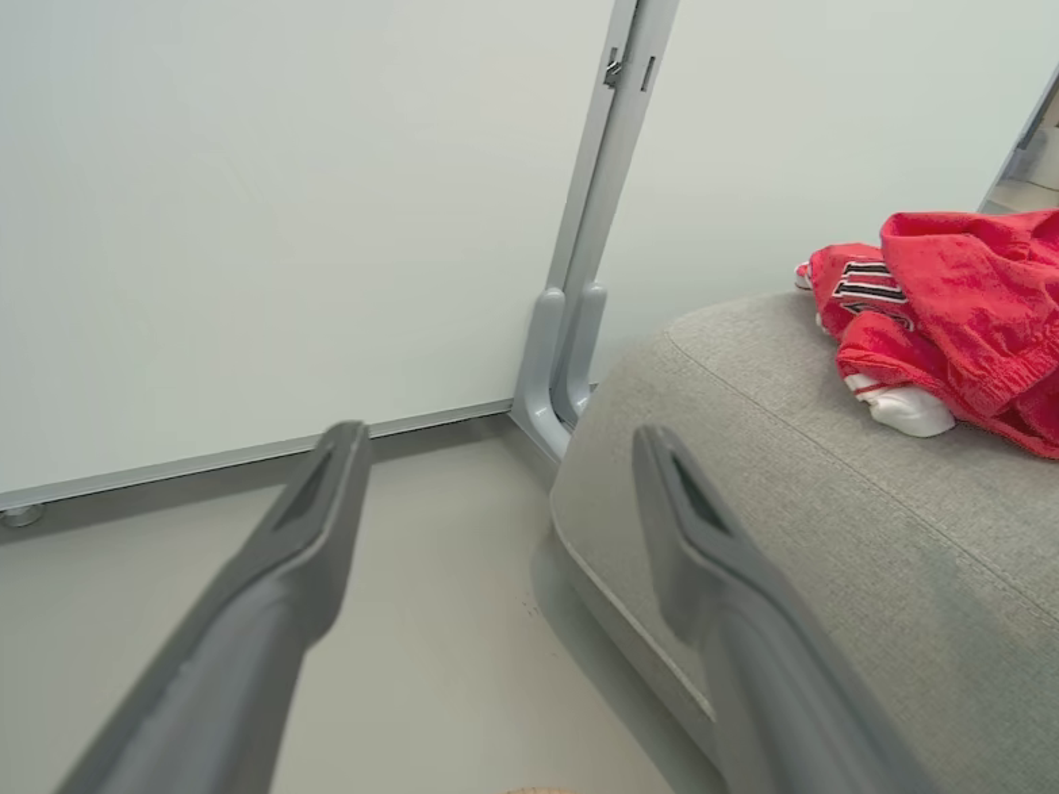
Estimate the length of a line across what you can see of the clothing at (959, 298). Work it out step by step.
True size ≈ 18.9 cm
Edges: (914, 212), (1041, 456)
Apparent size = sqrt((1041 - 914)^2 + (456 - 212)^2) = 275 px
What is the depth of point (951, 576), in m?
0.374
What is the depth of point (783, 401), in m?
0.472
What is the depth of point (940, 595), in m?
0.374
